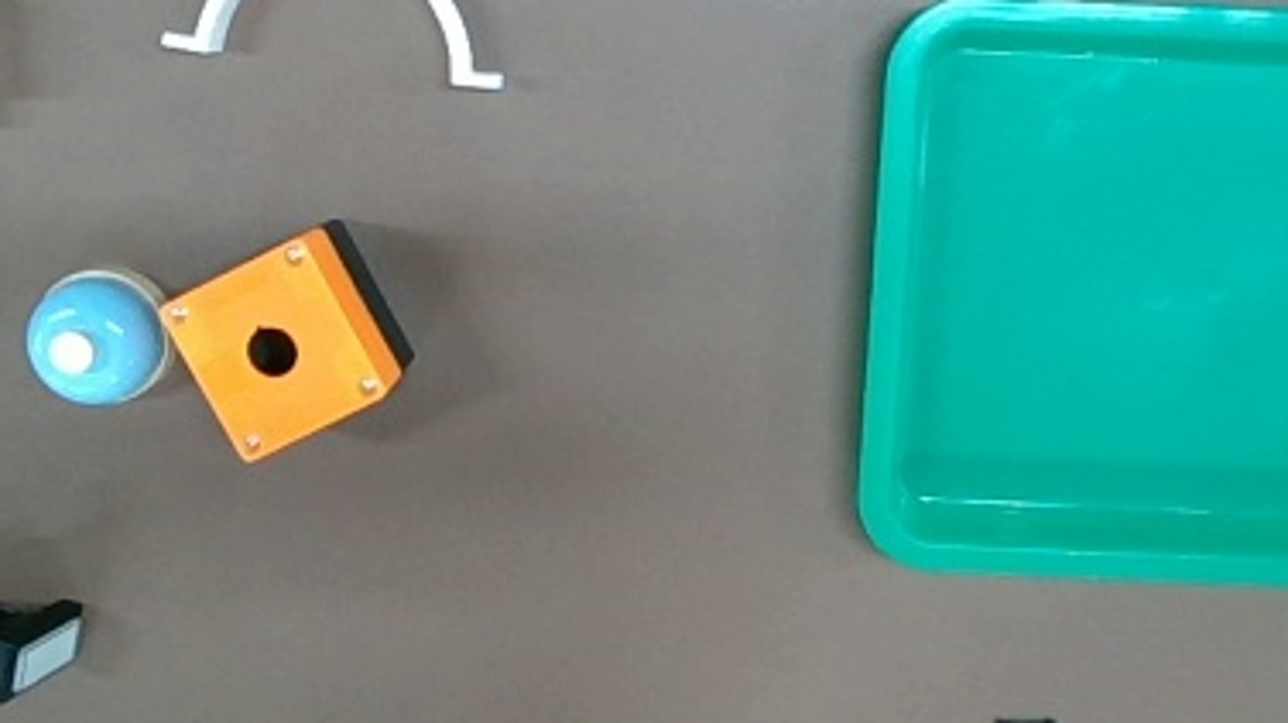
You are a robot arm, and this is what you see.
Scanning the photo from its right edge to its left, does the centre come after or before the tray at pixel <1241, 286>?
After.
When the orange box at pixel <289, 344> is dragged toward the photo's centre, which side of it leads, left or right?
Right.
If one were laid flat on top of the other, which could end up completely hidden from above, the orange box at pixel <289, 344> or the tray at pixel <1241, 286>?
The orange box.
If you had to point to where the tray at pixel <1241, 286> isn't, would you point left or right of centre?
Left.
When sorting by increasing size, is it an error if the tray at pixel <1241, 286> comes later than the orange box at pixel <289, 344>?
No.
